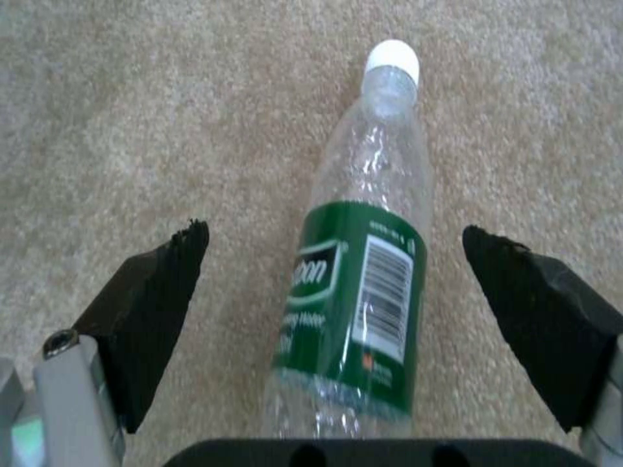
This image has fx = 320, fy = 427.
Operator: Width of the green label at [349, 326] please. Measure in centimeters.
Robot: 5.0
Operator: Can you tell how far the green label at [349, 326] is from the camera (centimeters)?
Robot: 10.9
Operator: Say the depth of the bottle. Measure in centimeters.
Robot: 10.5
